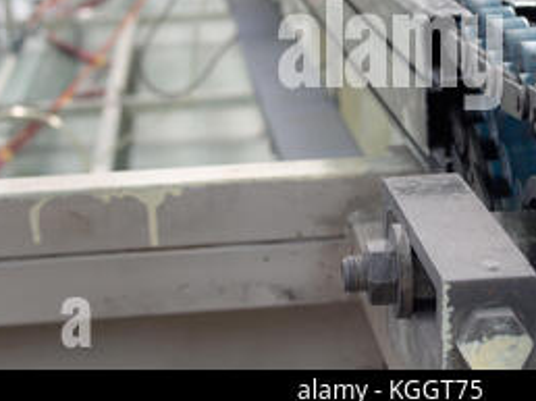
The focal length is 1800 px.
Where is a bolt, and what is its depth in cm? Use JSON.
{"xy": [495, 339], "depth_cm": 67.1}
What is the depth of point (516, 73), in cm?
73.6
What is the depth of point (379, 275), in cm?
70.7
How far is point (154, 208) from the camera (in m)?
0.782
